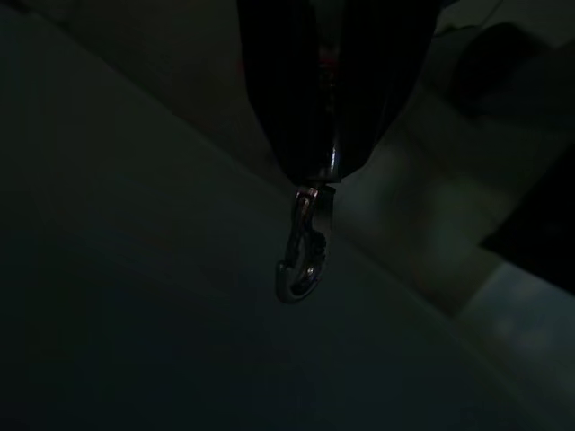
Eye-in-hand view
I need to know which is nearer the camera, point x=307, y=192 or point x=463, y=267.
I'd say point x=307, y=192.

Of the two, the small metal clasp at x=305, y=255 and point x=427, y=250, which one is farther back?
Point x=427, y=250 is further.

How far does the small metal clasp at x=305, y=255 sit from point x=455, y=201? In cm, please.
About 84.7cm, straight-line.

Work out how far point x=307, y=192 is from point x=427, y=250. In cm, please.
About 84.7cm, straight-line.

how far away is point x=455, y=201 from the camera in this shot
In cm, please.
84.5cm, roughly.

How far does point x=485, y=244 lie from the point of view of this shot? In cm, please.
About 88.7cm from the camera.

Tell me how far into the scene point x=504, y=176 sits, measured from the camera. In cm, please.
Around 84.1cm.

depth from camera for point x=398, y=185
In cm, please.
Looks like 81.8cm.

